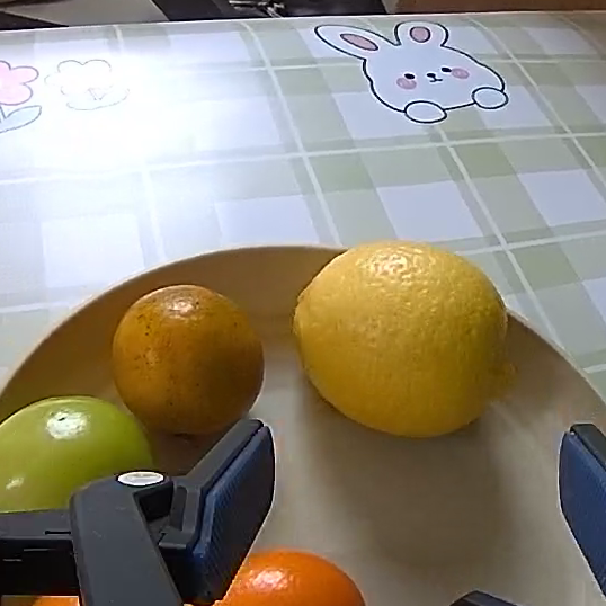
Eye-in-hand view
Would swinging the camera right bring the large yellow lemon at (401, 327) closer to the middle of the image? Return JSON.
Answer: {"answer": "yes"}
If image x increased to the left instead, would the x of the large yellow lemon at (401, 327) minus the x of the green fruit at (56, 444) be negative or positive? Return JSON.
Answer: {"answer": "negative"}
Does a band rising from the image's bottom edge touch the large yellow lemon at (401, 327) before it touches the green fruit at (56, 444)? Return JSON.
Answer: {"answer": "no"}
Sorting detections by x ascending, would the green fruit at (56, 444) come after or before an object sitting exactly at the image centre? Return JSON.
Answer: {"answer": "before"}
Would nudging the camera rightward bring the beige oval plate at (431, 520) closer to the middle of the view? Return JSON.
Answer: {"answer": "yes"}
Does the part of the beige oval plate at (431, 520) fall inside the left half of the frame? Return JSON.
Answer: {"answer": "no"}
